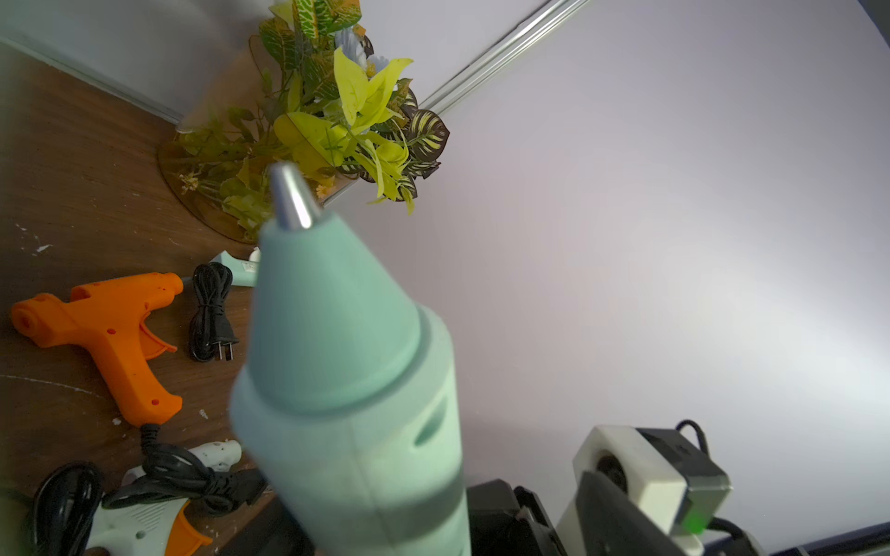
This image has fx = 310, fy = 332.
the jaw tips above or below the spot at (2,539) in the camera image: above
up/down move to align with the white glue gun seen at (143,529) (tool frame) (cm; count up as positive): -11.7
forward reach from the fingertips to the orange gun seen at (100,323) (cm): 12.8
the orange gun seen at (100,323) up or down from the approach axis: down
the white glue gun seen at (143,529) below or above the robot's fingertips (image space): below
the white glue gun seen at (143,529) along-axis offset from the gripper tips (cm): 5.0
